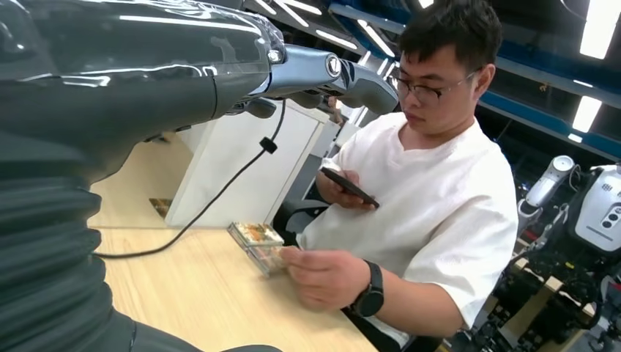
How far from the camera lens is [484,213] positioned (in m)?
0.536

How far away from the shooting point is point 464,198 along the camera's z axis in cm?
56.3

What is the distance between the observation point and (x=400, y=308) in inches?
18.50
